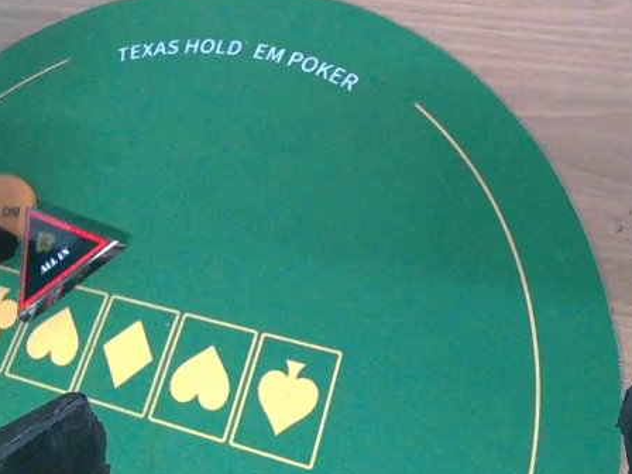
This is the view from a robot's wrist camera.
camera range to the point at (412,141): 12 in.
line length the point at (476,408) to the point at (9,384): 10 in.
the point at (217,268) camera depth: 12 in.
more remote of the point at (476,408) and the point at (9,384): The point at (9,384).
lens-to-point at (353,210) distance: 12 in.
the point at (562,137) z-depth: 11 in.
